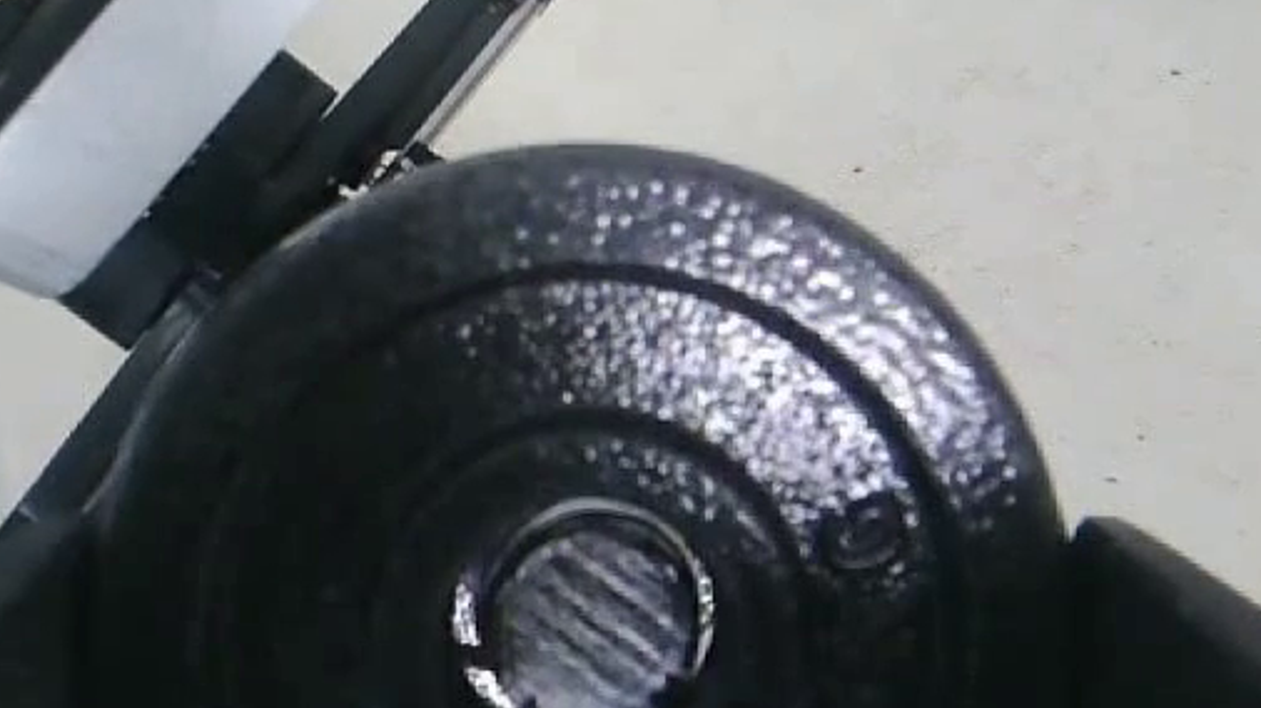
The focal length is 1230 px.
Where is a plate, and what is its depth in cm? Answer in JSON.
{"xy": [576, 549], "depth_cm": 9.9}
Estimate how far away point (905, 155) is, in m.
0.410
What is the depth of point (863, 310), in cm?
9.6
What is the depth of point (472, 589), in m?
0.098
